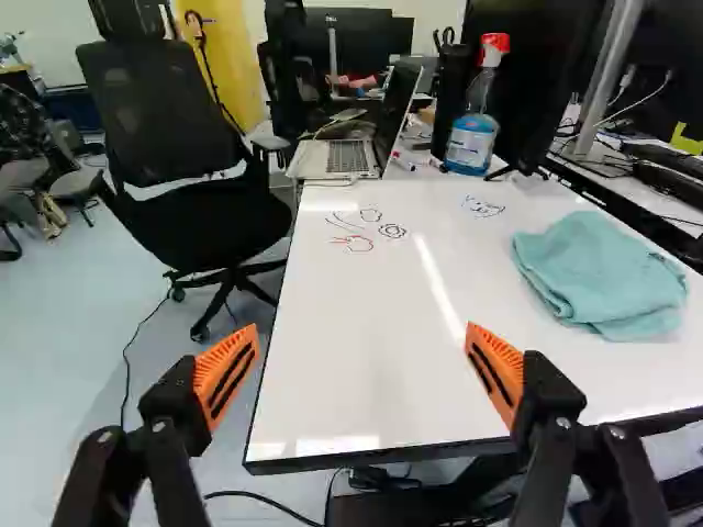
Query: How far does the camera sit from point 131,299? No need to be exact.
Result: 1371 millimeters.
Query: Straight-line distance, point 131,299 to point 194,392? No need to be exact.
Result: 1701 millimeters.
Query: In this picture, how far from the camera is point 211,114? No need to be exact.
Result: 834 millimeters.
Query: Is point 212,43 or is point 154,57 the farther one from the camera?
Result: Point 212,43.
